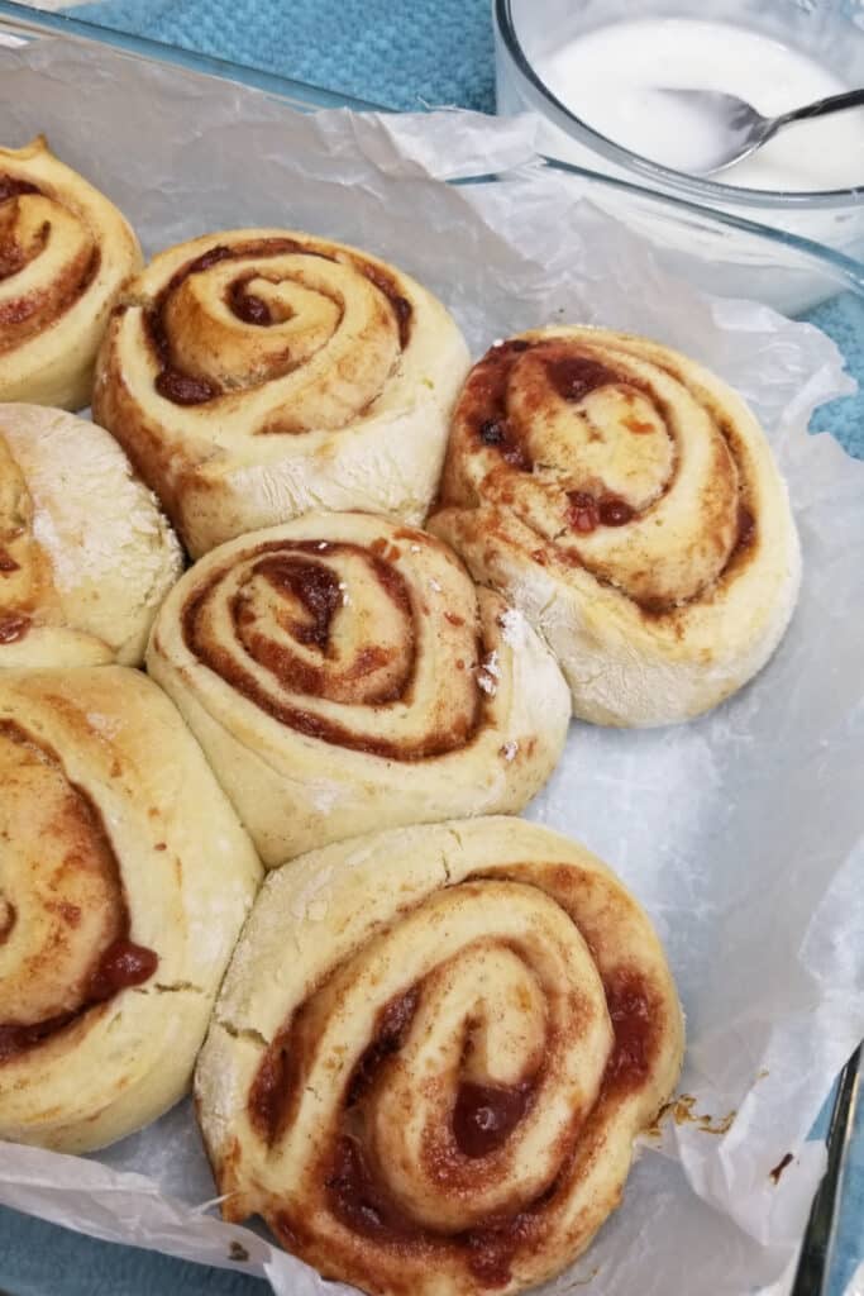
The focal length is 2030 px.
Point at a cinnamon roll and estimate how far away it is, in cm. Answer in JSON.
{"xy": [357, 681], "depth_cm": 38.9}
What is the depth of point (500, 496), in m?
0.42
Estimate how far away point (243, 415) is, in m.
0.42
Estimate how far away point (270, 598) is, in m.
0.40
